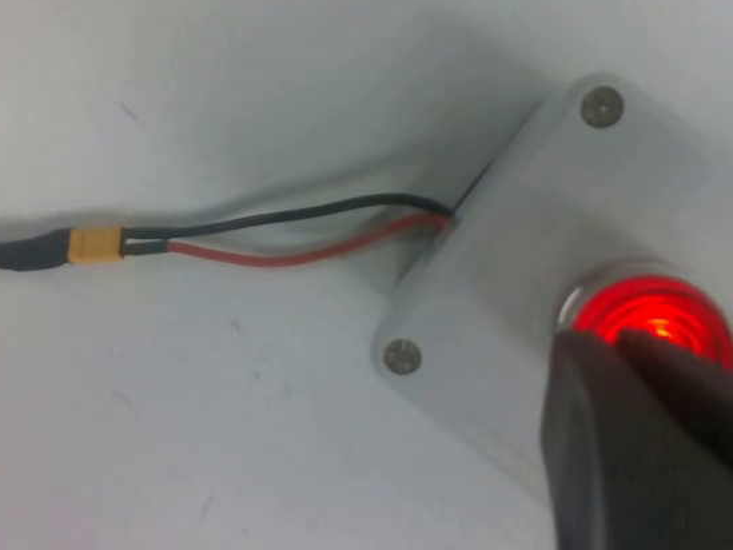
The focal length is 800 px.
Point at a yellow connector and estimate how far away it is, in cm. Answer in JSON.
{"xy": [95, 244], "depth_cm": 23.0}
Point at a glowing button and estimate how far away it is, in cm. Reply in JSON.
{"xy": [646, 303], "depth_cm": 13.3}
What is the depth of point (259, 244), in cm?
22.6
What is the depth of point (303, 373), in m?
0.23
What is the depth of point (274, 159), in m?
0.22
